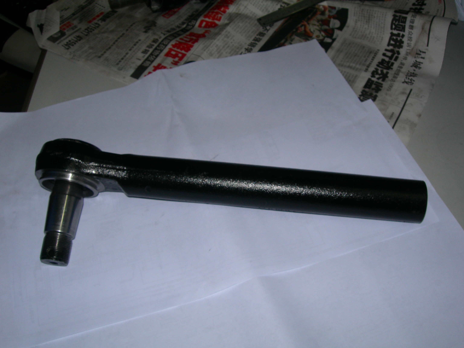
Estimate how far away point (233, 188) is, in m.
0.45
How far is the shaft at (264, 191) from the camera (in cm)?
47.9
